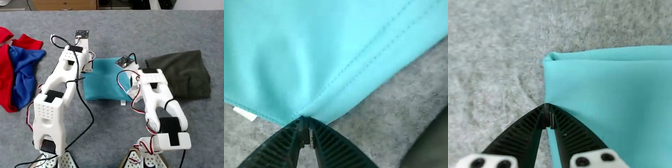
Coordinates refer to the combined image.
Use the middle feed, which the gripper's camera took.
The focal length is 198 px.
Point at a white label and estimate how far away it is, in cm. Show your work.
Position in the image: (244, 113)
Endpoints: (233, 108), (255, 119)
Size in the image = sqrt((255 - 233)^2 + (119 - 108)^2) = 25 px
True size: about 1.5 cm
Distance = focal length * true size / size in the image = 198 * 1.5 / 25 = 11.9 cm
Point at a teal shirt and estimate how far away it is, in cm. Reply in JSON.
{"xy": [284, 46], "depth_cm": 11.3}
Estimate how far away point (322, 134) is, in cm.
11.0
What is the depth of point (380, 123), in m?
0.131
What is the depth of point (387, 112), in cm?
12.8
